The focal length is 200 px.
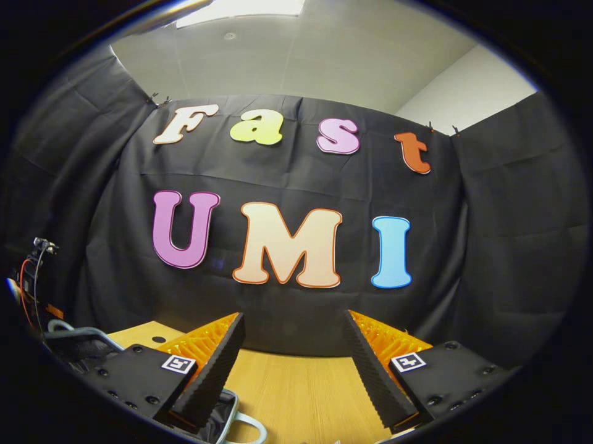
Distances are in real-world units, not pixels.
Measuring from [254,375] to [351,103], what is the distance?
2979 millimetres

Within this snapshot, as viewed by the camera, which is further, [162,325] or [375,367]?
[162,325]

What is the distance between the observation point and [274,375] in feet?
1.535

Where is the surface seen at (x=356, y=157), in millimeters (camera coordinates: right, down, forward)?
(268, -328, 816)

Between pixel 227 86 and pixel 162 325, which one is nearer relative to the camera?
pixel 162 325

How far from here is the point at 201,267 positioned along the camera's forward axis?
2.070 feet

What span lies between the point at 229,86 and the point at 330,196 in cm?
242.0

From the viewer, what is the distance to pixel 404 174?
80.7cm

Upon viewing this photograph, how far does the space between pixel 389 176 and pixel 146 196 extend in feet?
3.515

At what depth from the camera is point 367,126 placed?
2.869 ft

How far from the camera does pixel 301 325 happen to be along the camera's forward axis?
0.626m

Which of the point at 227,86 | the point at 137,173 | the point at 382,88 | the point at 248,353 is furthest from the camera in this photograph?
the point at 227,86

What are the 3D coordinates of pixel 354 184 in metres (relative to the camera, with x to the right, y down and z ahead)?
(0.237, -0.175, 0.778)

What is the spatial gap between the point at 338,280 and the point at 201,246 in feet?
1.658

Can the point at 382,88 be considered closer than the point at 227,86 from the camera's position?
Yes

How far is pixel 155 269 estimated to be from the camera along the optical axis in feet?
2.014

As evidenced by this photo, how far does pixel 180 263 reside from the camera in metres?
0.622

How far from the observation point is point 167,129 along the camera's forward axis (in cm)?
78.0

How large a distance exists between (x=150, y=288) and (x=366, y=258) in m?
0.875

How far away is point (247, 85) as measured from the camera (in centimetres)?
189.0

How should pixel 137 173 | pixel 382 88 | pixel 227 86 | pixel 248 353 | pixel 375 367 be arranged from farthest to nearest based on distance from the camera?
pixel 227 86 > pixel 382 88 > pixel 137 173 > pixel 248 353 > pixel 375 367

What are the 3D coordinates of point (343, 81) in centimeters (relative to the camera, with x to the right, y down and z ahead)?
(54.7, -186.5, 169.8)

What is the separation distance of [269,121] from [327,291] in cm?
88.0
